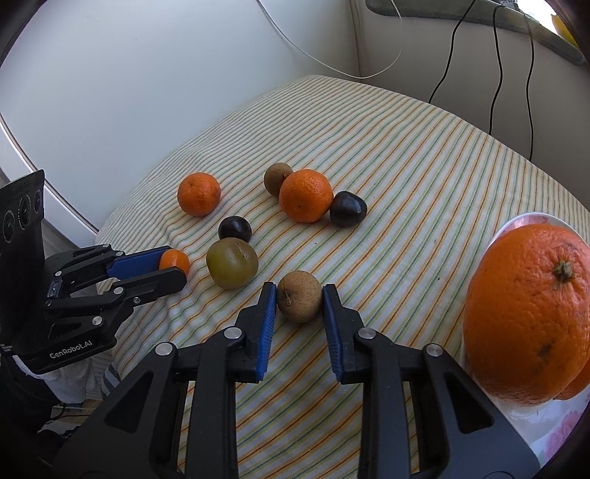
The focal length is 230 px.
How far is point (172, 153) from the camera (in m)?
0.284
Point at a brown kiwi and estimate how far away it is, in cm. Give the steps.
Position in the image: (275, 175)
Opposite edges: (267, 191), (284, 163)
Apparent size = √((284 − 267)² + (191 − 163)²) = 33 px
Actual size ≈ 2.5 cm
Depth = focal length × actual size / apparent size = 230 × 2.5 / 33 = 17.4 cm
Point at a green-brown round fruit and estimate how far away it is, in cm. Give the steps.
Position in the image: (232, 261)
Opposite edges: (223, 239), (242, 286)
Apparent size = √((242 − 223)² + (286 − 239)²) = 51 px
Actual size ≈ 3.1 cm
Depth = focal length × actual size / apparent size = 230 × 3.1 / 51 = 14.0 cm
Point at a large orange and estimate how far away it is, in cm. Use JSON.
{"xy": [306, 195], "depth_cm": 14.6}
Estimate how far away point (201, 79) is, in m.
0.249
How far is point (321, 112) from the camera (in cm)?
25.1
